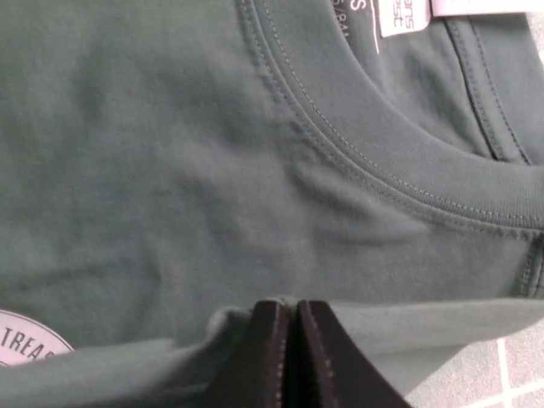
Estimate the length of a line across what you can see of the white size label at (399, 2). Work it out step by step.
True span ≈ 1.8 cm
Opposite edges: (377, 4), (428, 0)
Apparent span = √((428 - 377)² + (4 - 0)²) = 51 px
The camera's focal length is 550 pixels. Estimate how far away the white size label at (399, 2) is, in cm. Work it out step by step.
Depth = focal length × true span / apparent span = 550 × 1.8 / 51 = 19.4 cm
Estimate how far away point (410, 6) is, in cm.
18.3
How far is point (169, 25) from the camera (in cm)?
16.9
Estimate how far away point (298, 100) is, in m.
0.18
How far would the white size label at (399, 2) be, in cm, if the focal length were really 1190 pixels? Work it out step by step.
Depth = focal length × true span / apparent span = 1190 × 1.8 / 51 = 42.0 cm
